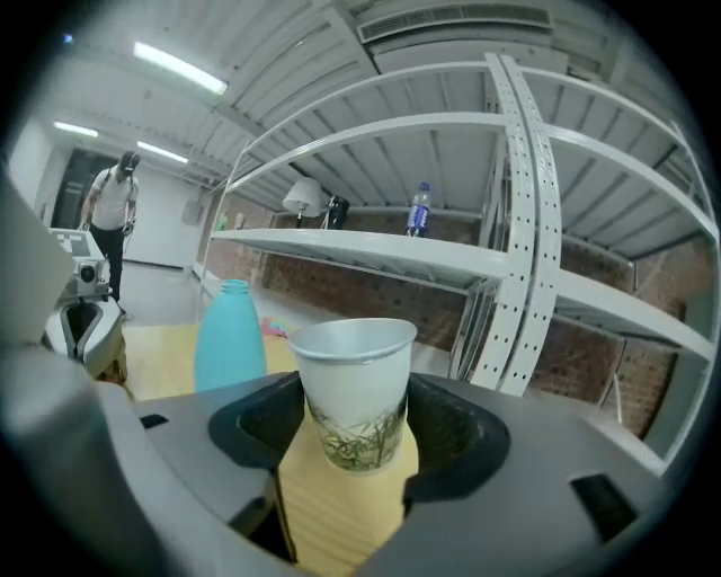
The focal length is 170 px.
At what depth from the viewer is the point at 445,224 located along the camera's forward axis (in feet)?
2.965

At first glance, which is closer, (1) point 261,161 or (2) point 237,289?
(2) point 237,289

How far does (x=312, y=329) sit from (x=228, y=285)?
0.097 meters

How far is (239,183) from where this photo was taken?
99.4cm

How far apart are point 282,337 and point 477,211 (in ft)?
3.363

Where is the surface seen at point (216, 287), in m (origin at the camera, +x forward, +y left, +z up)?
(1.086, 1.063, 0.012)

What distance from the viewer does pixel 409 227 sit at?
0.477 meters

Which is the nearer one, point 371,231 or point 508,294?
point 508,294

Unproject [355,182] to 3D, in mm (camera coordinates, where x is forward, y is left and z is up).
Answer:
(859, 7, 599)

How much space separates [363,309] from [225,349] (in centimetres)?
102.3

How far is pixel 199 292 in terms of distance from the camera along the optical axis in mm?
1218

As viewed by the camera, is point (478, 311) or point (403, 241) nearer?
point (403, 241)

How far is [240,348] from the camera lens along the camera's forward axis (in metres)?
0.129

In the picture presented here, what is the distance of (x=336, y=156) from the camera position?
2.157 feet

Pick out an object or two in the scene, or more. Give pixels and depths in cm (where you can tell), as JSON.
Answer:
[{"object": "bottle", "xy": [231, 337], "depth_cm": 12.5}, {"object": "cup", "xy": [354, 388]}]

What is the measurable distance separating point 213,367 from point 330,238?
0.406 meters

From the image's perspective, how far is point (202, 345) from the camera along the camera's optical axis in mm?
121

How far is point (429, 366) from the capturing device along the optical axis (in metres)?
0.606
